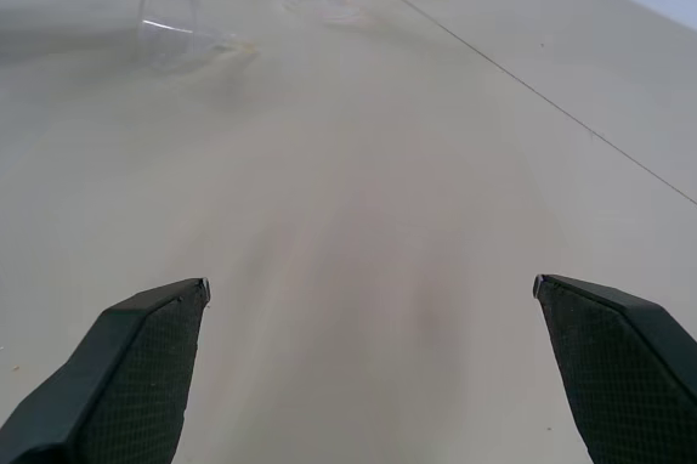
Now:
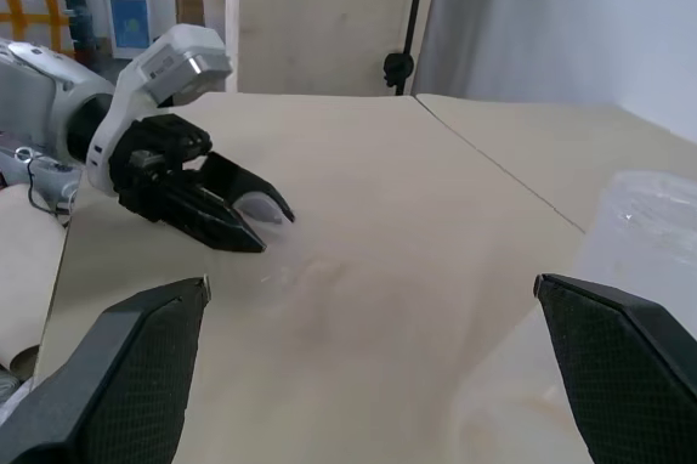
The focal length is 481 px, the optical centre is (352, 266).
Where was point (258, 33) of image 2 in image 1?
out of view
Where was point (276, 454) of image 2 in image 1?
[193, 209]
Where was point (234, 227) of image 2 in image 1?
moved
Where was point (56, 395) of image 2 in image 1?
on the gripper
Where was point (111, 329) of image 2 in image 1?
on the gripper
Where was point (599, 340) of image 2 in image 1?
on the gripper
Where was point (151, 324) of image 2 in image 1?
on the gripper
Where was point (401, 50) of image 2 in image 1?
out of view
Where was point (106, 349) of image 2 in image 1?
on the gripper
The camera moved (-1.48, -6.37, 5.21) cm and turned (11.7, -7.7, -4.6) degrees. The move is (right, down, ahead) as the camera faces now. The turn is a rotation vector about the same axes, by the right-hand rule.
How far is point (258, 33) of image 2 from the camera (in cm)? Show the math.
In image 1: out of view, so can't triangulate
Depth by eye ≈ 88.7 cm
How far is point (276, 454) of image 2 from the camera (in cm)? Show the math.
In image 1: (193, 209)
Lens distortion: small
Corrected for the turn = (193, 209) rotated by (-11.7, 7.7, 4.6) degrees = (264, 298)
Disparity in y = 298 - 454 = -156 px
Pixels from centre = 298 - 266 = 32 px
Depth = (focal length * move down - pixels from centre * move ahead) / disparity = (481 * (-6.37) - 32 * 5.21) / (-156) = (-3063.97 - 166.72) / (-156) = -3230.69 / (-156) = 20.7 cm
